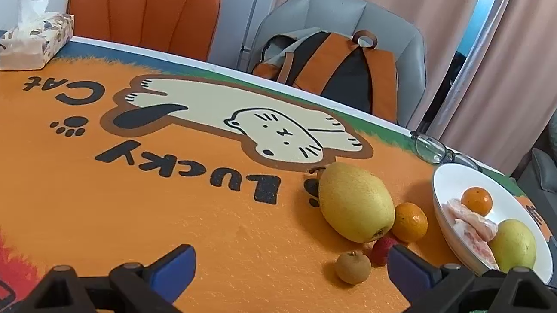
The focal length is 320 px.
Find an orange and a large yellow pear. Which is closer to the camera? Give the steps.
Orange: at (475, 198), depth: about 35.0 cm
Large yellow pear: at (356, 202), depth: about 25.3 cm
Comparison: 25.3 < 35.0
Closer: large yellow pear
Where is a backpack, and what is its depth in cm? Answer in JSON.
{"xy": [328, 65], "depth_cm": 72.4}
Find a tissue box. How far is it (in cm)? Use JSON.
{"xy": [50, 39], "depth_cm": 33.7}
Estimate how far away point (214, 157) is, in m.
0.32
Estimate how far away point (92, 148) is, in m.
0.27
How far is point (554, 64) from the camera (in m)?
1.34
